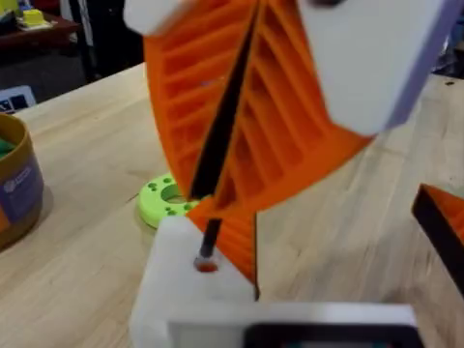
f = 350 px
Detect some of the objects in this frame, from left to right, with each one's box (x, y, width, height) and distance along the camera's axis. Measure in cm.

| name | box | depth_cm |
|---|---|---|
| yellow box | [23, 9, 21, 17] | 137.6 |
| lime green plastic ring | [137, 173, 61, 55] | 40.0 |

